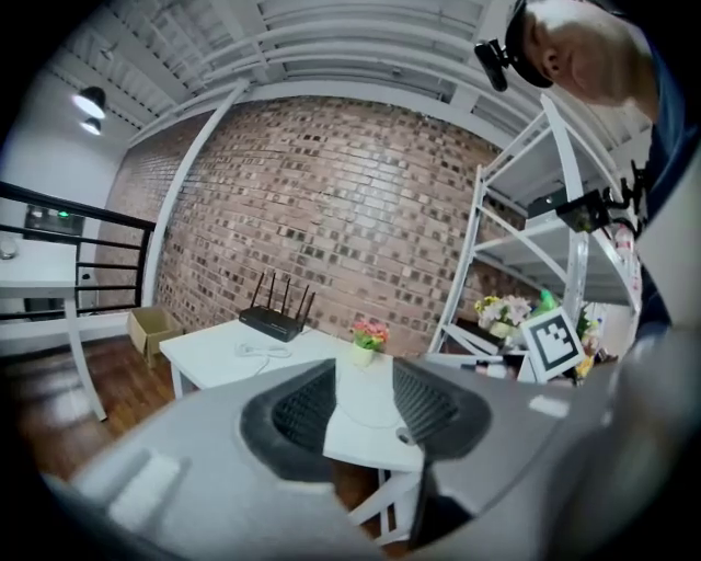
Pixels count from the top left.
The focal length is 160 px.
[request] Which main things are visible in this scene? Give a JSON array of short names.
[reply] ["brick wall", "white table", "black router", "potted flowers", "cardboard box", "white shelf", "black railing", "person", "square black-and-white marker", "gripper fingers"]
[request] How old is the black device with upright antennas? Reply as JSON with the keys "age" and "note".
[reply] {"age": null, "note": "The photo can't show how old it is."}
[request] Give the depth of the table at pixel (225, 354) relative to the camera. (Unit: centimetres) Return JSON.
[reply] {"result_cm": 38.2}
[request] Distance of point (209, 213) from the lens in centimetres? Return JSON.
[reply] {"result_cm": 89.5}
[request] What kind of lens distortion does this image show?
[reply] Fisheye, wide-angle distortion
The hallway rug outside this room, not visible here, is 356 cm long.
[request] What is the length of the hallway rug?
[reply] 356 cm
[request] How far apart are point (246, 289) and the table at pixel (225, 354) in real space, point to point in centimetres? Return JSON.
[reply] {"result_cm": 57.0}
